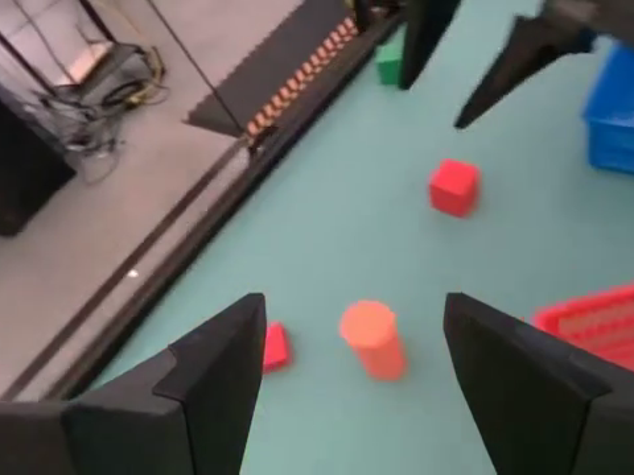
What distance is there between the red block near (275, 346) and the point at (186, 158)?
A: 45 centimeters B: 185 centimeters C: 92 centimeters

B: 185 centimeters

What distance is there between the salmon cylinder near (369, 338) and the point at (202, 372)?
A: 12 centimeters B: 19 centimeters

B: 19 centimeters

What distance is there between the point at (149, 226) and the point at (152, 199)?
A: 16 centimeters B: 29 centimeters

A: 16 centimeters

What distance is there between the point at (338, 40) and the point at (161, 378)?
A: 234 centimeters B: 81 centimeters C: 398 centimeters D: 138 centimeters

A: 234 centimeters

